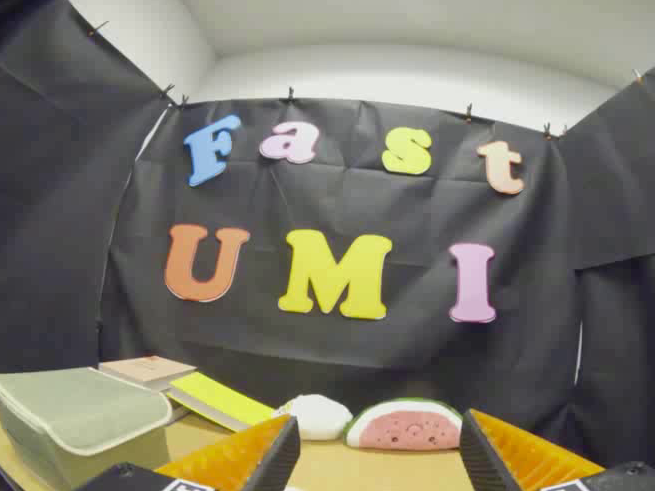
Check whether the distance from the camera to the yellow-green book at column 220, row 400 is below 2000 millimeters.
Yes.

Could you tell me how far apart the tan book at column 145, row 370 and the yellow-green book at column 220, row 400 really are?
About 229 millimeters.

At what distance from the camera does the watermelon-slice toy at column 403, row 425 appear?
About 573 millimeters.

Which is the far one, pixel column 287, row 127 or the tan book at column 145, row 370?
Pixel column 287, row 127.

What's the range from the camera to pixel column 301, row 349?
About 959 millimeters.

